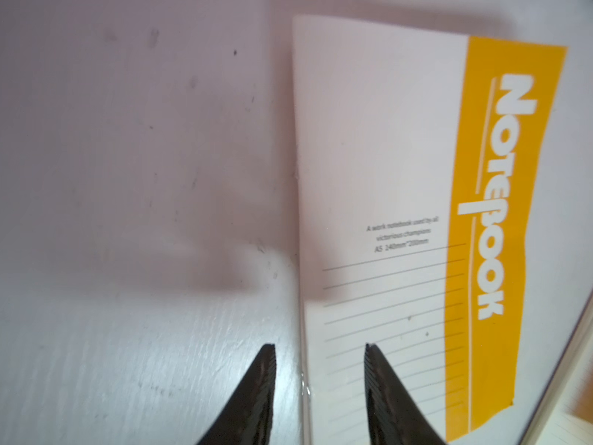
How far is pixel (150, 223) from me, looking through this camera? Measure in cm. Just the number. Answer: 10.4
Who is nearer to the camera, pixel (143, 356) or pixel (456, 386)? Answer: pixel (143, 356)
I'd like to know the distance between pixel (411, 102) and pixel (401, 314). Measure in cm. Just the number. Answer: 9.8
